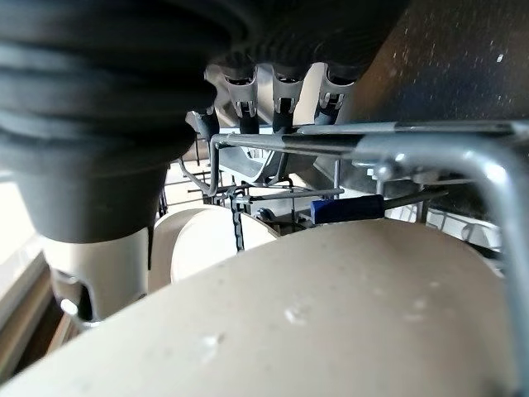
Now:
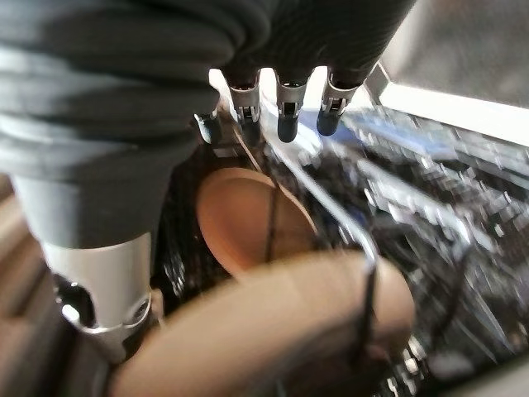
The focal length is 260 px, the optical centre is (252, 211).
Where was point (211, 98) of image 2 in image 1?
on the gripper
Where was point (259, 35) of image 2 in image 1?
on the gripper
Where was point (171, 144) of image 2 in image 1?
on the gripper
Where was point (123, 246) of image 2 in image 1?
on the gripper
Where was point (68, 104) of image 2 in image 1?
on the gripper
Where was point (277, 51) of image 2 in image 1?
on the gripper
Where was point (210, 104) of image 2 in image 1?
on the gripper
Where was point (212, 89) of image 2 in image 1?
on the gripper
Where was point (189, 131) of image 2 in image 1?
on the gripper
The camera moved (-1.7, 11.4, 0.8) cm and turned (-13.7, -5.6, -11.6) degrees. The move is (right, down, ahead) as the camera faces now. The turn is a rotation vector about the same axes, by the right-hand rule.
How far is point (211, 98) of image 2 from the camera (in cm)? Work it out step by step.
Same point in image 1: it moves with the camera, so can't triangulate
Depth ~ 6.4 cm
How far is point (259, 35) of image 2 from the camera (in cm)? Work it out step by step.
Same point in image 1: it moves with the camera, so can't triangulate
Depth ~ 6.2 cm
